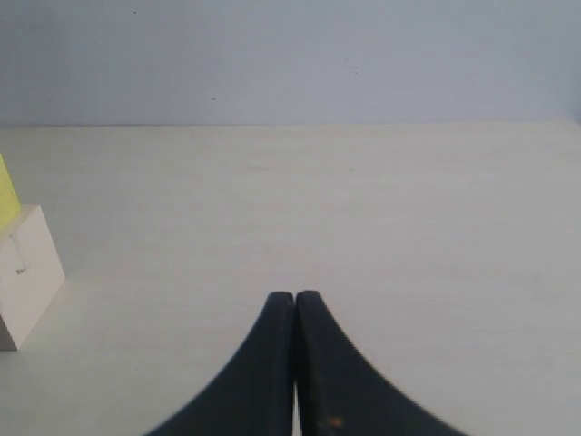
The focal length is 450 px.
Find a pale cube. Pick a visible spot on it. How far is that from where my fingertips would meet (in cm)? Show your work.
Where the fingertips would meet: pixel (294, 325), depth ≈ 12.0 cm
Pale cube: pixel (27, 277), depth ≈ 33.8 cm
Forward = object depth - fingertip depth = 33.8 - 12.0 = 21.8 cm
Right of the fingertips ≈ -19.7 cm
Down from the fingertips ≈ 2.4 cm
Total distance = √(forward² + right² + down²) = √(21.8² + (-19.7)² + 2.4²) = 29.5 cm
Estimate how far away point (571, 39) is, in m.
0.613
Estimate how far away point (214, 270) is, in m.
0.408
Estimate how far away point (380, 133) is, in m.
0.655
